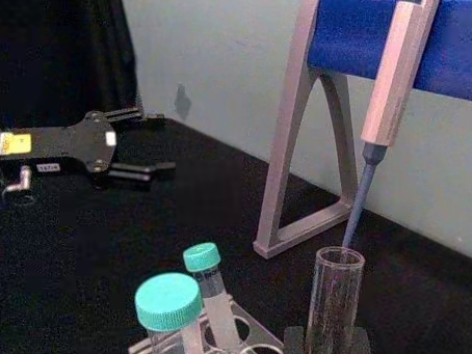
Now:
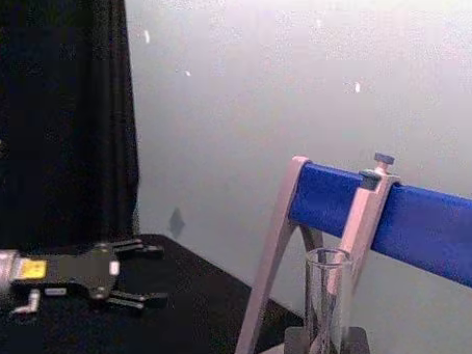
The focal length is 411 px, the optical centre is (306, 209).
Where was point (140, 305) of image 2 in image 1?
[146, 177]
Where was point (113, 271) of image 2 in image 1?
[110, 142]
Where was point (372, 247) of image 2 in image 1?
[415, 85]
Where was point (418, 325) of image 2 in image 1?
[460, 185]
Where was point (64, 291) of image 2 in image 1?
[58, 166]
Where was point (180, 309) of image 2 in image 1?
[196, 189]
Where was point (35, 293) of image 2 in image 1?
[26, 169]
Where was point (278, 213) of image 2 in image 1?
[294, 62]
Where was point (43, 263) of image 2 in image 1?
[28, 136]
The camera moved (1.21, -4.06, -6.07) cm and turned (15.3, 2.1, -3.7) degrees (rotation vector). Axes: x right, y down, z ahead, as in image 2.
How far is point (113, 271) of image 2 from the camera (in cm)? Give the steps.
In image 1: (110, 142)
Lens distortion: small
Corrected for the turn = (110, 142) rotated by (-15.3, -2.1, 3.7) degrees = (95, 239)
Disparity in y = 239 - 271 = -32 px
Pixels from centre = 239 - 209 = 30 px
Depth = (focal length * move down - pixels from centre * move ahead) / disparity = (411 * (-4.06) - 30 * (-6.07)) / (-32) = (-1668.66 - (-182.1)) / (-32) = -1486.56 / (-32) = 46.5 cm
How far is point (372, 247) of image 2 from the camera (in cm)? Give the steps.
In image 1: (415, 85)
Lens distortion: small
Corrected for the turn = (415, 85) rotated by (-15.3, -2.1, 3.7) degrees = (399, 205)
Disparity in y = 205 - 247 = -42 px
Pixels from centre = 205 - 209 = -4 px
Depth = (focal length * move down - pixels from centre * move ahead) / disparity = (411 * (-4.06) - (-4) * (-6.07)) / (-42) = (-1668.66 - 24.28) / (-42) = -1692.94 / (-42) = 40.3 cm
